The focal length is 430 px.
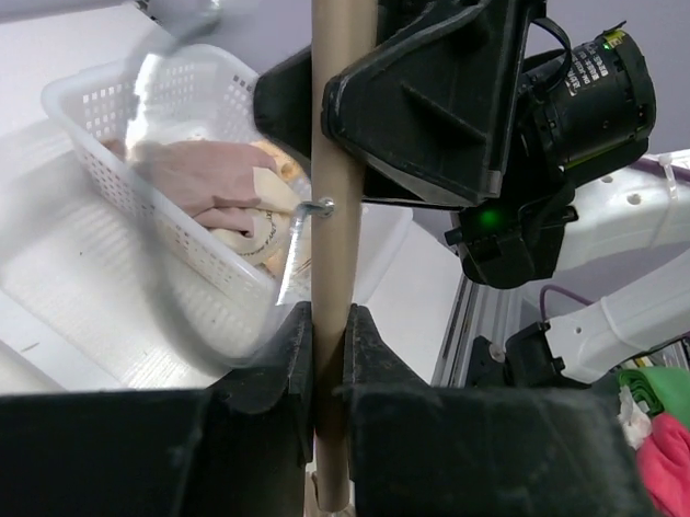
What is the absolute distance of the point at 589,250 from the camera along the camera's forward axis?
28.9 centimetres

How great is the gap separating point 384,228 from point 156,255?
0.26m

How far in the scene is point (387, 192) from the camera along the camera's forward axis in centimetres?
16.4

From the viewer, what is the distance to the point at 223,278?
1.397 feet

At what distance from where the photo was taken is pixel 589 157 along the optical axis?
232 mm

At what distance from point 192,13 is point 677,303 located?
2.585 feet

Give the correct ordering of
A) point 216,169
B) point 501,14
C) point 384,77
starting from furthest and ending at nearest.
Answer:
point 216,169 > point 501,14 > point 384,77

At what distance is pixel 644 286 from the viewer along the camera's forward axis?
0.40m

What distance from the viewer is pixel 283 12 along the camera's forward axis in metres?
0.66

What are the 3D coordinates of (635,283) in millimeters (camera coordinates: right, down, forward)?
(281, 24, 408)

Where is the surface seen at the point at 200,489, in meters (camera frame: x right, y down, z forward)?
(-0.012, 0.020, 0.036)

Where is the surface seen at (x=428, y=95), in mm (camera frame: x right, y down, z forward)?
(26, -51, 133)

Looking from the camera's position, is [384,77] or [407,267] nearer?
[384,77]

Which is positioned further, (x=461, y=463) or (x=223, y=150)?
(x=223, y=150)

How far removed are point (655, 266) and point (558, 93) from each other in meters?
0.61

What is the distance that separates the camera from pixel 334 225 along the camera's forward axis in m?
0.11

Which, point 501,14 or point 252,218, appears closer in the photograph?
point 501,14

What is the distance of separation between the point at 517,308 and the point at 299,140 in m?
0.70

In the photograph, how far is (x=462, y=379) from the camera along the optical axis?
1.865ft

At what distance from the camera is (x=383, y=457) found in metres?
0.03

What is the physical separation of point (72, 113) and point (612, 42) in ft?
1.41

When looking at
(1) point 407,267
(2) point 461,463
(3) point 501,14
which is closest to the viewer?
(2) point 461,463

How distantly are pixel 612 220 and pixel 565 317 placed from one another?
0.22m
